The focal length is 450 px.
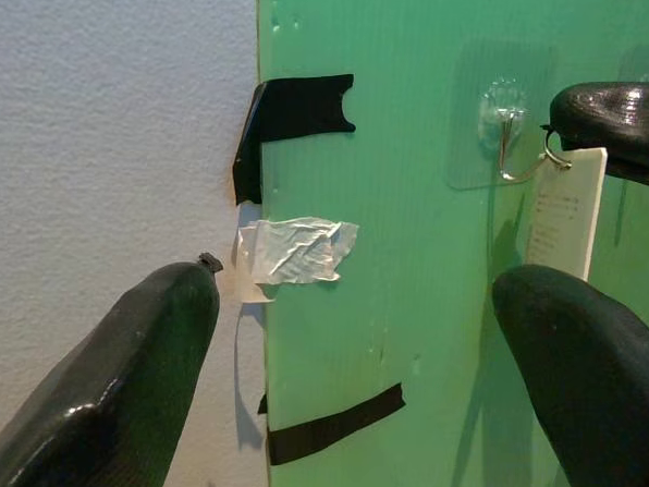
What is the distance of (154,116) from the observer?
0.14 meters

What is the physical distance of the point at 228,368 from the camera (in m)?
0.18

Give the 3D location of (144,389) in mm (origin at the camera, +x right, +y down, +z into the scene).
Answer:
(-26, 21, 67)

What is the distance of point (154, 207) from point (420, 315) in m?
0.13

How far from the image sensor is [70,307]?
0.482ft

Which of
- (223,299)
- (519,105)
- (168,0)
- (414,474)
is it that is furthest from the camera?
(414,474)

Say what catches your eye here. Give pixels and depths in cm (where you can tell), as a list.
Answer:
- ring (550, 154)
- tag (563, 210): 17.5 cm

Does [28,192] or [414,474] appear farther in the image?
[414,474]

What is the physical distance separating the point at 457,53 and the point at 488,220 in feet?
0.25

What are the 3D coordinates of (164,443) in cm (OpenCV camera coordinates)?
(-2.6, 3.3, 7.4)

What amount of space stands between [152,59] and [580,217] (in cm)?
15.4

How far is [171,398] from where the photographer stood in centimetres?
7.7

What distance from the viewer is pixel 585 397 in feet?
0.23

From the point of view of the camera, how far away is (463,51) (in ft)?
0.56

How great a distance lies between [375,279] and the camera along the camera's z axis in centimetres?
19.2

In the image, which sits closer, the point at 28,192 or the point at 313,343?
the point at 28,192

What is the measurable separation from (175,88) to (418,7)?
0.09m

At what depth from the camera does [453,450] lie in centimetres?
26.1
